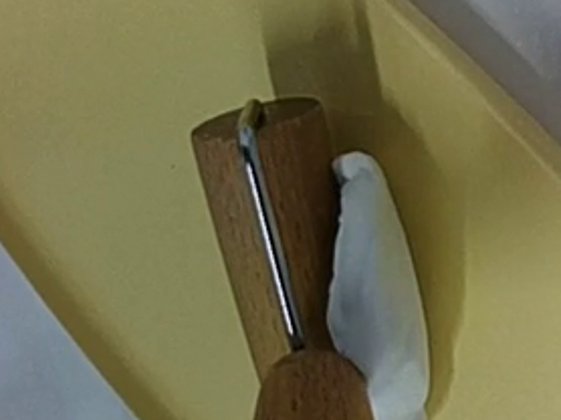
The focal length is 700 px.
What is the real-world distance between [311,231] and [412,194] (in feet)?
0.099

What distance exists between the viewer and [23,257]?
318 mm

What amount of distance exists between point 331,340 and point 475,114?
56 mm

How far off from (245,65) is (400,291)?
0.074 m

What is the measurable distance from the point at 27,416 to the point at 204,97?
1.153ft

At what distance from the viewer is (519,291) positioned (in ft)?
0.489

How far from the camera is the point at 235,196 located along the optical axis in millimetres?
139

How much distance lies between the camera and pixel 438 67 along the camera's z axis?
14.1 cm

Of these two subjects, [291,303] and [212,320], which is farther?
[212,320]

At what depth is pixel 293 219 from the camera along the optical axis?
0.139m

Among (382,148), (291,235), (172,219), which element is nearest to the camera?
(291,235)

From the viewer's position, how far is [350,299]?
140 mm

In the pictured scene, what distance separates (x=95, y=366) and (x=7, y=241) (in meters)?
0.077

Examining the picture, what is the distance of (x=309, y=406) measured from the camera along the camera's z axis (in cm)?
11.6

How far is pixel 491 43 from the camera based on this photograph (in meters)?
0.133

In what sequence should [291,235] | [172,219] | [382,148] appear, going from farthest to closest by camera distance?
[172,219] → [382,148] → [291,235]

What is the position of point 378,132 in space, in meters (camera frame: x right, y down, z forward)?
(0.022, -0.018, 0.159)

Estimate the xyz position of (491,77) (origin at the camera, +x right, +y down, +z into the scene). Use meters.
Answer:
(0.042, -0.027, 0.136)

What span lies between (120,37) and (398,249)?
0.382ft

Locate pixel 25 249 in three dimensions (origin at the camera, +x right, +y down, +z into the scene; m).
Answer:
(-0.122, 0.017, 0.318)

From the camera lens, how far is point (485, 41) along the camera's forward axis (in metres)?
0.134

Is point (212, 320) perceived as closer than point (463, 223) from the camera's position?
No
